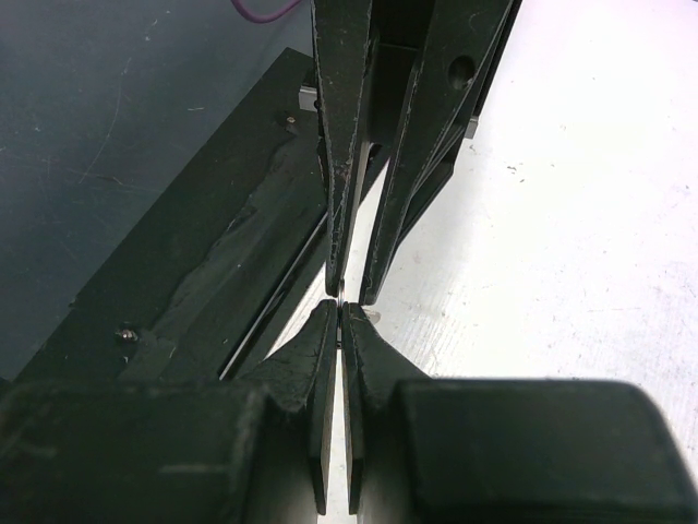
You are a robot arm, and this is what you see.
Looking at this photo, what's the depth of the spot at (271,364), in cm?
9.1 centimeters
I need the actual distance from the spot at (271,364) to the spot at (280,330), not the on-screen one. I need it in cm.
25.6 centimeters
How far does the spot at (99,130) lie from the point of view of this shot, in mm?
406 millimeters
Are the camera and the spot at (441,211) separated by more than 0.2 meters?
Yes
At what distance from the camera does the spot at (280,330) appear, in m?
0.342 meters
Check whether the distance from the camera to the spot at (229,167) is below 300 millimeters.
No
